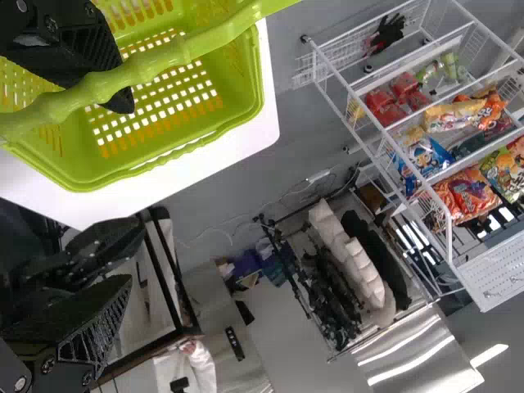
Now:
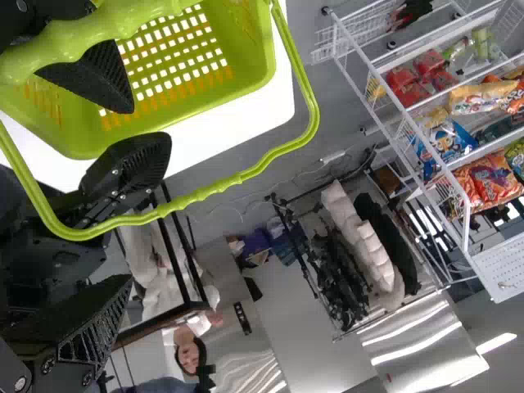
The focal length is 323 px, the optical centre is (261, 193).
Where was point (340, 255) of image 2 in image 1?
[330, 274]
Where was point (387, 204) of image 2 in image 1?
[373, 220]
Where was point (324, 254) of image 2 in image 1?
[314, 273]
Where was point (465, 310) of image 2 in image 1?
[457, 323]
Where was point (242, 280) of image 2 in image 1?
[233, 304]
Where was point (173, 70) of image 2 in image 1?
[166, 100]
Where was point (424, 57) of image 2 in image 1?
[398, 80]
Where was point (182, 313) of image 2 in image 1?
[174, 339]
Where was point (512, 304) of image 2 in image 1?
[500, 315]
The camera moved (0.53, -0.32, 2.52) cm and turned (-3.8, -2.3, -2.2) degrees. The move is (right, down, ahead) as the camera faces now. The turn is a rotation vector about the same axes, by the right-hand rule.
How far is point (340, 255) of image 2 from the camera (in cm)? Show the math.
Same point in image 1: (330, 274)
Lens distortion: small
Corrected for the turn = (330, 274) rotated by (3.8, 2.3, 2.2) degrees = (340, 255)
Disparity in x = 340 - 340 = 0 px, too small to triangulate
Depth by eye ~ 317.7 cm
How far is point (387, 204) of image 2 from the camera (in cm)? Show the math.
Same point in image 1: (373, 220)
Lens distortion: small
Corrected for the turn = (373, 220) rotated by (3.8, 2.3, 2.2) degrees = (387, 203)
Disparity in y = 203 - 204 = -1 px, too small to triangulate
Depth by eye ~ 384.0 cm
